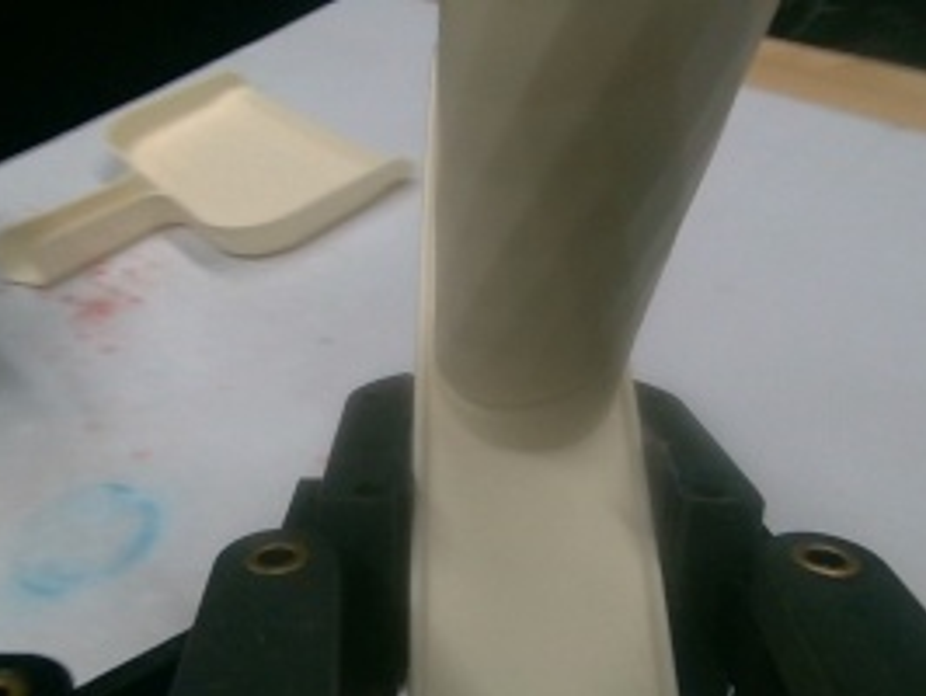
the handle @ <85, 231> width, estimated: 31 mm
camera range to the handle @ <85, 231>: 360 mm
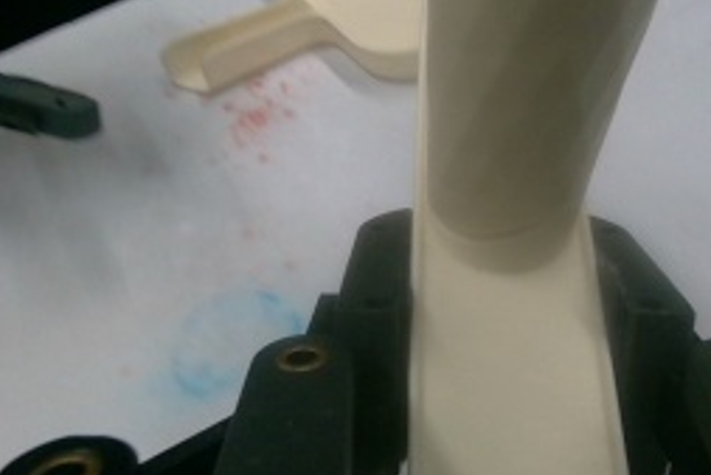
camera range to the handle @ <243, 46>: 318 mm
